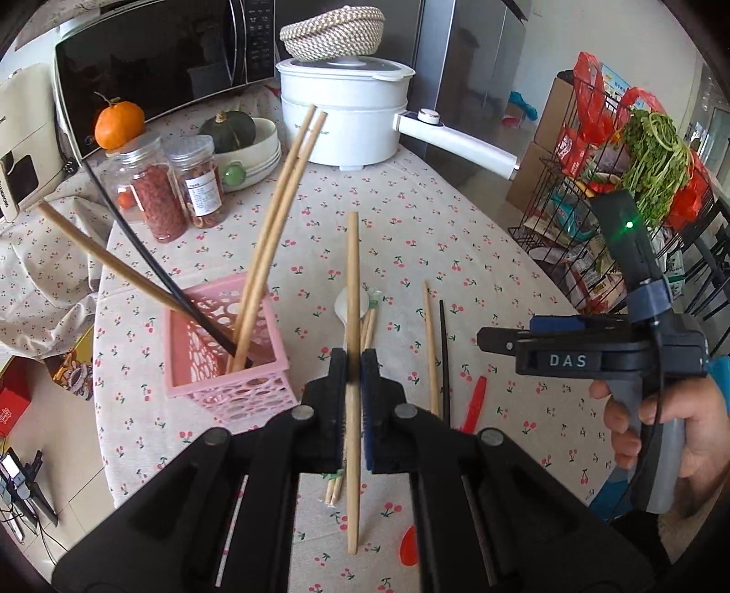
Locate the pink basket and estimate the distance from the camera (inches). Write "N/A" for anything that's not in the picture.
Answer: 220,360, 9.2 in
What distance is pixel 193,397 from the camera at? Reply in plain English.
Answer: Close to 5.6 in.
what is distance of the wooden chopstick at pixel 352,274 to the camera
Reply in plain English. Write "N/A" for anything that's not in the picture.
Answer: Depth: 6.0 in.
Camera distance of pixel 552,145? Reply in plain English.
Answer: Maybe 29.4 in.
